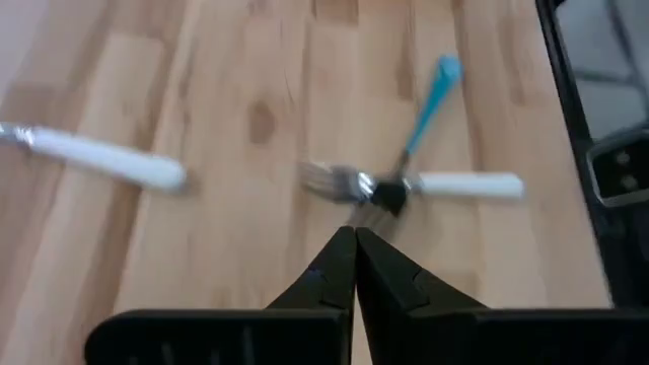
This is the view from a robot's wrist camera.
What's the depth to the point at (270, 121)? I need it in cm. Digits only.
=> 22.4
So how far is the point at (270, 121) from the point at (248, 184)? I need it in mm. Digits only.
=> 47
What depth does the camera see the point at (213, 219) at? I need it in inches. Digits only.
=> 7.7
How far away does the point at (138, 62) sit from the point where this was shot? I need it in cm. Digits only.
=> 21.9
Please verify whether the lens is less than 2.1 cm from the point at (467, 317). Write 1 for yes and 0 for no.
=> 0
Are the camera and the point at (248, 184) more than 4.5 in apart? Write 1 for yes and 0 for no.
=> 1
